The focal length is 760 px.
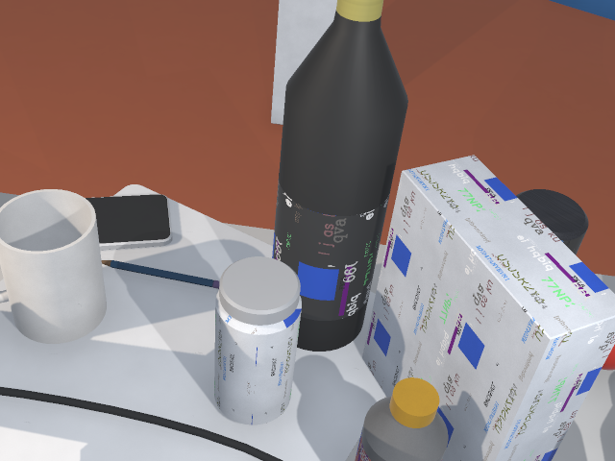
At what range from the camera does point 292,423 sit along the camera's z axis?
0.60m

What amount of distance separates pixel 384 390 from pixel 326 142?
22.9 centimetres

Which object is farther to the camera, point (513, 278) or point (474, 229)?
point (474, 229)

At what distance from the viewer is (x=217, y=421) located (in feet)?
1.97

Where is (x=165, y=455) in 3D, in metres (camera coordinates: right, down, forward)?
(-0.107, 0.170, 0.573)

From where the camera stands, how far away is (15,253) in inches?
22.68

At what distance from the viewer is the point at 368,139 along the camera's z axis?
20.43 inches

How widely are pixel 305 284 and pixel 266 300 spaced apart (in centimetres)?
9.5

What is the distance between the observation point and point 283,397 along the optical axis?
58.9 centimetres

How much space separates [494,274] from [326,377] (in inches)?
9.11

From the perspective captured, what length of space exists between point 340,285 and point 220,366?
0.382 ft

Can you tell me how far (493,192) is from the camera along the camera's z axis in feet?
1.69

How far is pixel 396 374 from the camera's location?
23.83 inches

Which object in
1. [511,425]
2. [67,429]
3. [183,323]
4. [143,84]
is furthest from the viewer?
[143,84]

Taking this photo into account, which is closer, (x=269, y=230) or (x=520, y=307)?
(x=520, y=307)

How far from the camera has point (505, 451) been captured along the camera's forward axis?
498 mm

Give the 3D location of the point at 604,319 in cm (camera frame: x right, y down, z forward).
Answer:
(17.0, 5.1, 43.5)
